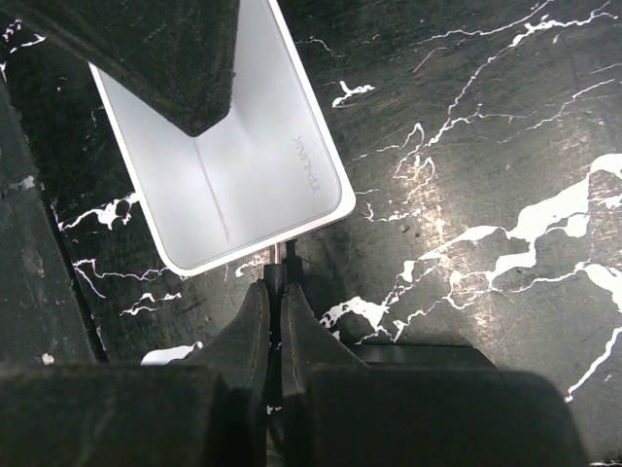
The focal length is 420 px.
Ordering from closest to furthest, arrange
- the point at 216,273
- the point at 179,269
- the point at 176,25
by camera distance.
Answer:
the point at 176,25 < the point at 179,269 < the point at 216,273

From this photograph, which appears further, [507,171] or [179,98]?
[507,171]

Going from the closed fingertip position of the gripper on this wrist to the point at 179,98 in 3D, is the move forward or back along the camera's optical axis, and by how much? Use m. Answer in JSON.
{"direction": "back", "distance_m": 0.056}

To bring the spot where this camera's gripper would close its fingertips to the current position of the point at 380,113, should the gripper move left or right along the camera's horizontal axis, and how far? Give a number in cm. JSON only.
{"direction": "right", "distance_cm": 4.3}

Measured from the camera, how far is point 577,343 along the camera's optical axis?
152 millimetres

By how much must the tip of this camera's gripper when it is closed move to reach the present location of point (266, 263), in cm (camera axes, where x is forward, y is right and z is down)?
(1.4, 0.1, -0.8)

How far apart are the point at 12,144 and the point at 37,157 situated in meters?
0.015

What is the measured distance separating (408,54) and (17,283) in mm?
187

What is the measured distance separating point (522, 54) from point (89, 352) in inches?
8.03

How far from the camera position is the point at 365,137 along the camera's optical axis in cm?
15.9

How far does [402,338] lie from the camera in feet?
0.518

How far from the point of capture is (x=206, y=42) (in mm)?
84

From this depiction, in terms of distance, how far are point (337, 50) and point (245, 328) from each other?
112 mm

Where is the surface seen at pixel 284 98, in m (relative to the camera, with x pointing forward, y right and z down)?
(0.140, -0.009, -0.045)

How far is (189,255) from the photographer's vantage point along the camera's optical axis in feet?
0.459

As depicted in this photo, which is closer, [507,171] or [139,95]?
[139,95]

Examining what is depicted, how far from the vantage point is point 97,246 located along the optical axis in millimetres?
169

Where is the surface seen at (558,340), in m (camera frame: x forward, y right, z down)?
(0.153, 0.087, 0.038)

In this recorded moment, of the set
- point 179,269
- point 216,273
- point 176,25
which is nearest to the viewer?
point 176,25

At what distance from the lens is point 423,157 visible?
157mm

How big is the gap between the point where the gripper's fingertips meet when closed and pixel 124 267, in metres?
0.062

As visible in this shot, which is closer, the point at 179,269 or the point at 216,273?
the point at 179,269

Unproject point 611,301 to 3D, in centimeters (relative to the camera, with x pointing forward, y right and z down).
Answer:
(15.1, 10.4, 2.3)

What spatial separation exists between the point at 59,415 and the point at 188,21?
7.3 centimetres

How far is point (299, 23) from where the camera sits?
0.526ft

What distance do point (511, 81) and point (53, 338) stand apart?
0.208 m

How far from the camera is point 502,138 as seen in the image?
15.4cm
